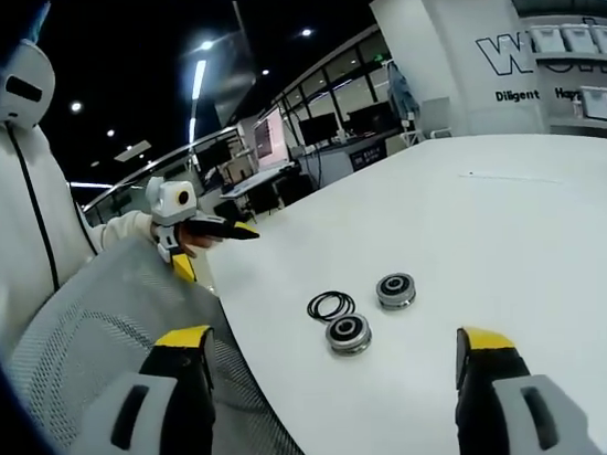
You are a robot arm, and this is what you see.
in the picture how much farther away pixel [189, 53] is than the wheels near [349, 334]
Use centimeters. Leave out the unit.
201.0
Is pixel [353, 317] more in the foreground than pixel [412, 66]?
yep
Pixel [291, 40] and pixel [385, 260]: which one is nearer to the camera?
pixel [385, 260]
the depth at pixel [216, 313]? Use centimeters. Leave out the unit.
33.9
Find the depth of pixel [474, 295]. Use centimeters. Leave out the unit.
18.0
Checking: how far is pixel [474, 295] from the wheels near [349, 334]? Use centimeters. Leave out the unit.
13.1
